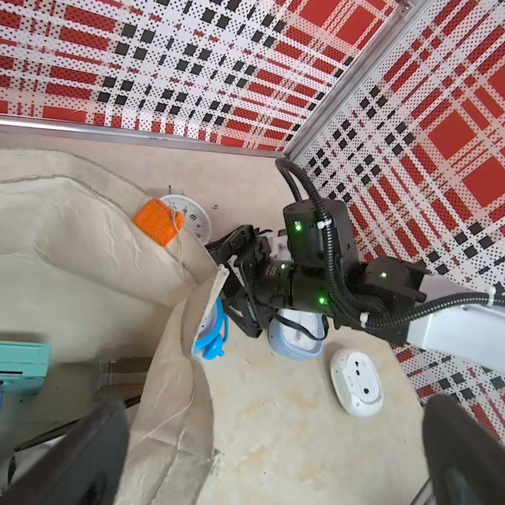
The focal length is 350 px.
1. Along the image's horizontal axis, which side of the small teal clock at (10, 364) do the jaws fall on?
Right.
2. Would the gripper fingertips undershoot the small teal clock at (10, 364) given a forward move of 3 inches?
Yes.
